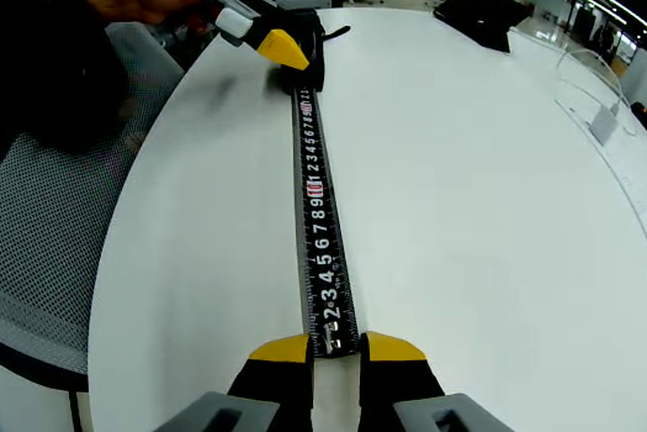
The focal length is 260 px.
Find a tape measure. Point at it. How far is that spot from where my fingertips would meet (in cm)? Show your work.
Where the fingertips would meet: at (346, 324), depth: about 12.5 cm
Tape measure: at (333, 332), depth: about 11.1 cm
Forward = object depth - fingertip depth = 11.1 - 12.5 = -1.4 cm
Right of the fingertips: about -0.6 cm
Down from the fingertips: about -0.3 cm
Distance = sqrt(forward^2 + right^2 + down^2) = sqrt((-1.4)^2 + (-0.6)^2 + (-0.3)^2) = 1.6 cm
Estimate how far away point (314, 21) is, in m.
0.213
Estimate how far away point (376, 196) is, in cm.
18.0
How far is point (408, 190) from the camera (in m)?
0.183
